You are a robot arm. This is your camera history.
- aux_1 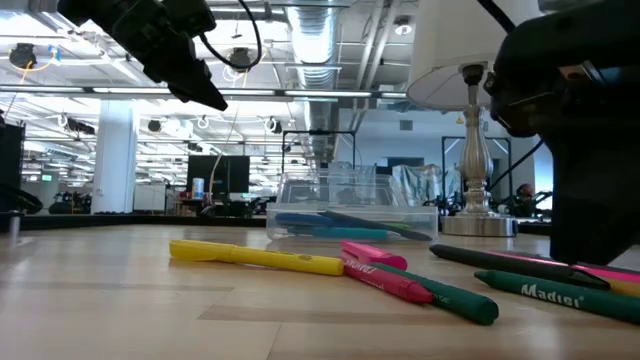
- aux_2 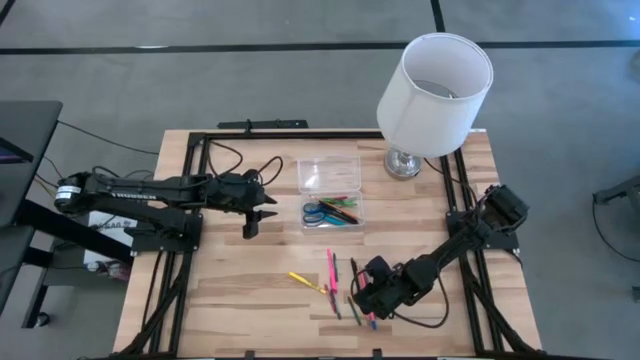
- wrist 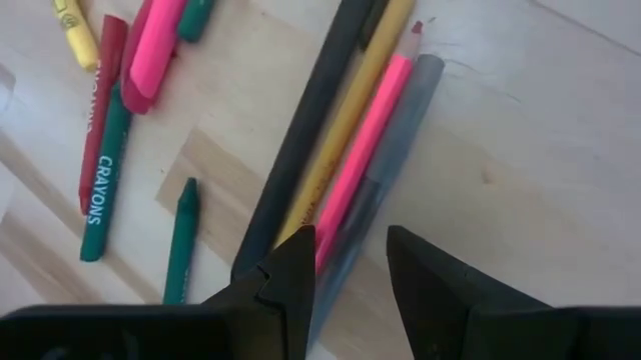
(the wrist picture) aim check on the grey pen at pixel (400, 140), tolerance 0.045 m Yes.
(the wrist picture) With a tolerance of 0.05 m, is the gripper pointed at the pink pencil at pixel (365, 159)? Yes.
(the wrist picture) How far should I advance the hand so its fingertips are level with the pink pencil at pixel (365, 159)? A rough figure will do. 0.01 m.
